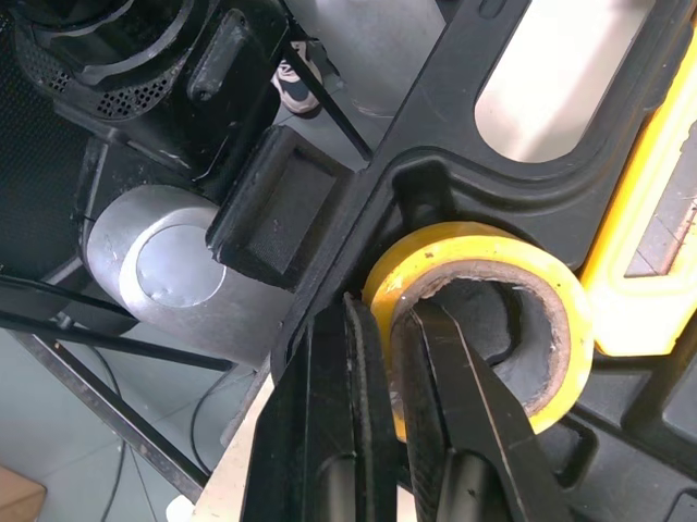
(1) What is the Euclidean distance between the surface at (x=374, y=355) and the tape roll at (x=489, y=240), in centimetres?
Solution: 4 cm
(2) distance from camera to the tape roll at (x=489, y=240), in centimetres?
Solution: 9 cm
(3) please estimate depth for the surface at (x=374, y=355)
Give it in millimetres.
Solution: 71 mm
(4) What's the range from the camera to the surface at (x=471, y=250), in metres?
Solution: 0.09 m
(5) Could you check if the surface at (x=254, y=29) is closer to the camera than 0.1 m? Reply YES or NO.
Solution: NO
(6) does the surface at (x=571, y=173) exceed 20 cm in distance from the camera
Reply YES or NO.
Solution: NO
